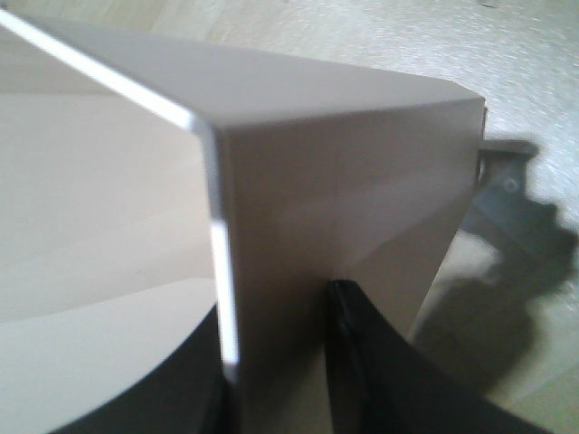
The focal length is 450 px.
I want to know how far the point at <151, 70> is from the bin wall at <344, 163>. Give it in cm. Just the number.
4.0
The point at <180, 353> to the point at <359, 297>, how far, in cm? Just the number.
3.7
Estimate depth: the bin wall at <344, 163>. Give it in cm. Just the number.
9.0
How far into the scene is the point at <151, 70>, counting from the camera, in cm? Just the number.
7.8
camera to the point at <359, 297> distance pls
Give it in cm. Just the number.
9.3
Find the distance between the point at <223, 157> and the point at <313, 352>. Give it in cm. Just the number.
5.8
How far into the scene is the point at <313, 352>, counting from the camera, in cm? Just the number.
10.1
